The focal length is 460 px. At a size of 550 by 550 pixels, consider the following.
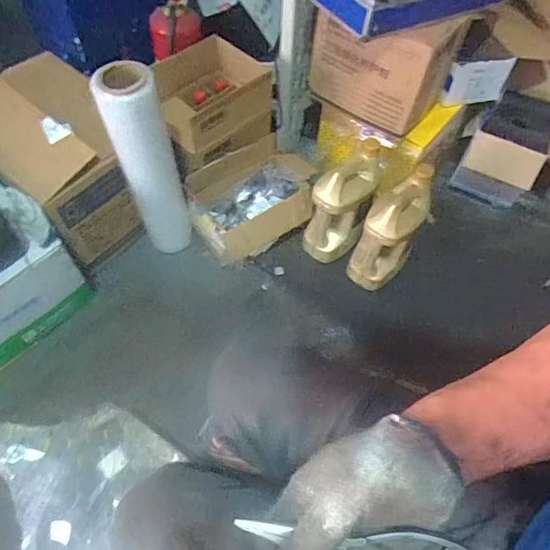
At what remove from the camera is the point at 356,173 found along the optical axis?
1.10 meters

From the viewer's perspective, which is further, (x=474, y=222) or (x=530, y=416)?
(x=474, y=222)

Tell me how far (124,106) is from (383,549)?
2.840 feet

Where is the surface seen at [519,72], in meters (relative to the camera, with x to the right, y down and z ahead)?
(0.636, -0.526, 1.204)

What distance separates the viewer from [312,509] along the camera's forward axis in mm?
292

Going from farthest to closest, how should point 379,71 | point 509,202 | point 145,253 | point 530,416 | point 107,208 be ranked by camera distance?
point 509,202, point 145,253, point 107,208, point 379,71, point 530,416

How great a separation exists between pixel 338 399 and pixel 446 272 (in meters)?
0.90

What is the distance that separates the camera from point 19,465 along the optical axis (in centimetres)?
74.9

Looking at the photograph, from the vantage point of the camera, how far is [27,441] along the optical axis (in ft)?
2.51

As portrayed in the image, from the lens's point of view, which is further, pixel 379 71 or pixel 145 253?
pixel 145 253

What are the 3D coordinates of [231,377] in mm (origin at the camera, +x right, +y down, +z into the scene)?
(-101, 241, 1087)

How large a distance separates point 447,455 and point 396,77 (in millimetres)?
929

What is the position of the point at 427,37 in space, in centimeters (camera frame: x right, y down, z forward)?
(32.1, -49.9, 97.2)

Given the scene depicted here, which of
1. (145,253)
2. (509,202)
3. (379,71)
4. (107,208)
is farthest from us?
(509,202)

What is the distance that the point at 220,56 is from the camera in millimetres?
1247

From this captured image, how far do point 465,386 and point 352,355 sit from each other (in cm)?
82.1

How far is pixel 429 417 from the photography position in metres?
0.31

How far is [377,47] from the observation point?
100.0 cm

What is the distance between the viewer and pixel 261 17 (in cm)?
130.8

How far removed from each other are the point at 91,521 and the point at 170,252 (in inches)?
27.79

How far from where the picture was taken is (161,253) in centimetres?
129.2

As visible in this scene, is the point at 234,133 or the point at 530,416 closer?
the point at 530,416

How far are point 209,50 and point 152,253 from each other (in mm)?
566
